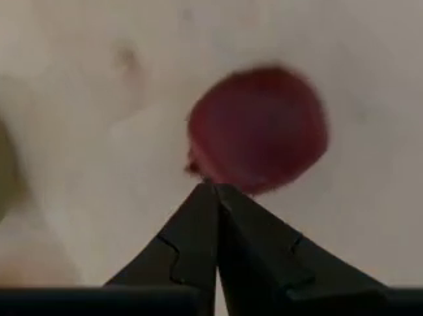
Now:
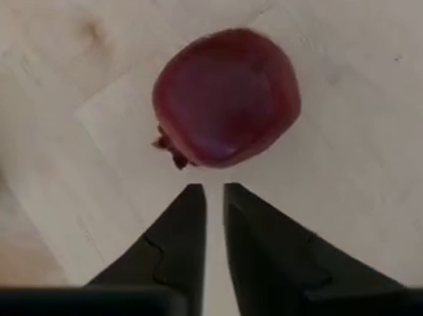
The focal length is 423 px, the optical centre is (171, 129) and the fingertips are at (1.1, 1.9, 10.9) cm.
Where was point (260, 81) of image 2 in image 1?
[290, 116]
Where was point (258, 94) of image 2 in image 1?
[288, 128]
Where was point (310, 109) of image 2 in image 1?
[338, 142]
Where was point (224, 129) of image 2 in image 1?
[254, 159]
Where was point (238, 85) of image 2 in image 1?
[270, 119]
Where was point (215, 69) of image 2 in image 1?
[248, 103]
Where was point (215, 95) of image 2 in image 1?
[248, 127]
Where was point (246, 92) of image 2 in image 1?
[277, 126]
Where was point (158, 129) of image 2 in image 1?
[188, 155]
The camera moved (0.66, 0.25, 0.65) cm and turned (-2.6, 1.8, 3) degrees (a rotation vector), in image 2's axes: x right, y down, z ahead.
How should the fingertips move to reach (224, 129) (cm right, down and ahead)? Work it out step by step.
Match in image 1: (254, 159)
Lens distortion: small
With the camera's turn undone = (254, 159) rotated by (2.6, -1.8, -3) degrees = (241, 136)
Shift in x = 241 − 224 = 17 px
Pixels from centre = 241 − 171 = 70 px
Depth = (focal length × move right − pixels from centre × move ahead) / shift = (423 × 0.66 − 70 × 0.65) / 17 = (279.18 − 45.5) / 17 = 233.68 / 17 = 13.7 cm
Right of the camera = (x − centre x) × depth / focal length = (224 − 171) × 13.7 / 423 = 1.7 cm
Down from the camera = (y − centre y) × depth / focal length = (129 − 129) × 13.7 / 423 = 0.0 cm
Offset = (right, down, depth) − fingertips = (1.7, 0.0, 13.7) − (1.1, 1.9, 10.9) = (0.6, -1.9, 2.8) cm
Between the fingers? no
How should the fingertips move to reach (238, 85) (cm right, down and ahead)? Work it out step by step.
Match in image 1: (270, 119)
Lens distortion: small
With the camera's turn undone = (270, 119) rotated by (2.6, -1.8, -3) degrees = (255, 95)
Shift in x = 255 − 238 = 17 px
Pixels from centre = 255 − 171 = 84 px
Depth = (focal length × move right − pixels from centre × move ahead) / shift = (423 × 0.66 − 84 × 0.65) / 17 = (279.18 − 54.6) / 17 = 224.58 / 17 = 13.2 cm
Right of the camera = (x − centre x) × depth / focal length = (238 − 171) × 13.2 / 423 = 2.1 cm
Down from the camera = (y − centre y) × depth / focal length = (85 − 129) × 13.2 / 423 = -1.4 cm
Offset = (right, down, depth) − fingertips = (2.1, -1.4, 13.2) − (1.1, 1.9, 10.9) = (1.0, -3.3, 2.3) cm
Between the fingers? no
